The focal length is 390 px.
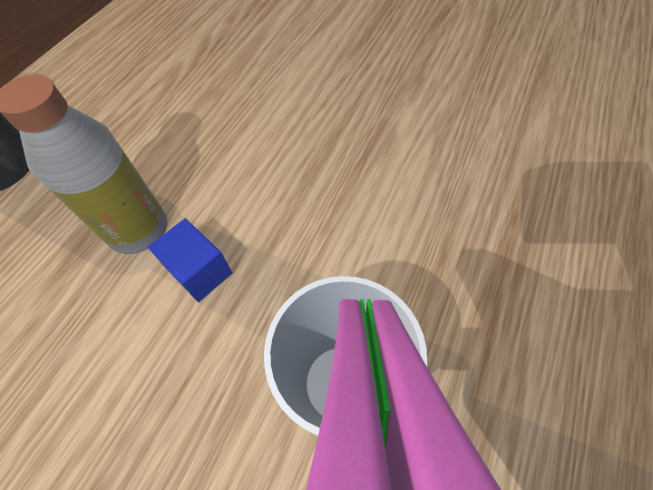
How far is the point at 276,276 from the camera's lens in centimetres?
29.8

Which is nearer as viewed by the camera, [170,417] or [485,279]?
[170,417]

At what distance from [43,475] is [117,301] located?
11.3 cm

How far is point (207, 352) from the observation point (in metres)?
0.271

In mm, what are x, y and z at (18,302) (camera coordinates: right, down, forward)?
(-231, 43, 292)

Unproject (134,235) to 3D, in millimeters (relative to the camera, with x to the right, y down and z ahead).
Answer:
(-144, -7, 292)

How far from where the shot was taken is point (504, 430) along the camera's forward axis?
243mm

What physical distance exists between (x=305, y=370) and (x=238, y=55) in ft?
1.156

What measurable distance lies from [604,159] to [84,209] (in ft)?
1.384

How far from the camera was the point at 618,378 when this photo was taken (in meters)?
0.257

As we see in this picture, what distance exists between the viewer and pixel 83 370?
0.266 meters

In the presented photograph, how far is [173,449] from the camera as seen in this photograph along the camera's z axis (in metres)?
0.241

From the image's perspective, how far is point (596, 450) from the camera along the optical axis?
237mm

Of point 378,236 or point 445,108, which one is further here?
point 445,108

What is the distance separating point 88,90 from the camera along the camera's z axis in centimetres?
40.7

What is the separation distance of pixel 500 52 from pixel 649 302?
0.294m

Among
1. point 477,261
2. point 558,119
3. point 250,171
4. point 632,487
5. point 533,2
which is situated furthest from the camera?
point 533,2

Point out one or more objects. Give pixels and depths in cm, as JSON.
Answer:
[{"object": "bottle", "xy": [82, 165], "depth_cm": 22.9}, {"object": "cup", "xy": [314, 343], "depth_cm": 24.3}, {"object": "block", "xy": [191, 259], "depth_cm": 26.5}]
